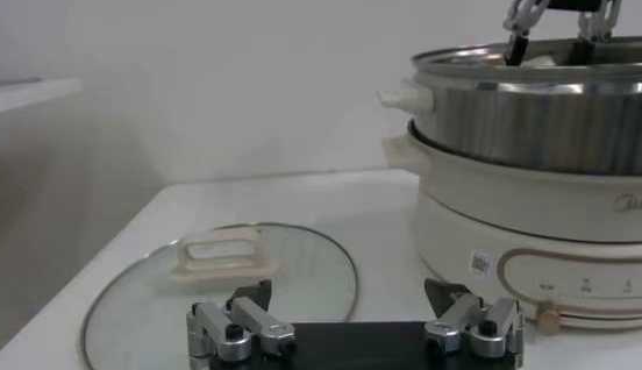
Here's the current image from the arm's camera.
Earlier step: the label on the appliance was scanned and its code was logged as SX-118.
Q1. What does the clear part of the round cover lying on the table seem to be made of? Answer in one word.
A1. Glass

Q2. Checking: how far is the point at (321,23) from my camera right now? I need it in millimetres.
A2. 625

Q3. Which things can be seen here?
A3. A cream electric cooker with a metal pot section on top, a clear round lid, a white table and robot grippers are in view.

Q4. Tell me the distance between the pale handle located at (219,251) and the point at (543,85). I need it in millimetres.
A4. 333

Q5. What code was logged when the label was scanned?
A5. SX-118

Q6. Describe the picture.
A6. A gripper faces a white table where a round lid lies beside a cream electric cooker, while another gripper reaches into the top of the cooker.

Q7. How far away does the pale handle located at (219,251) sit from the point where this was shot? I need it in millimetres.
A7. 410

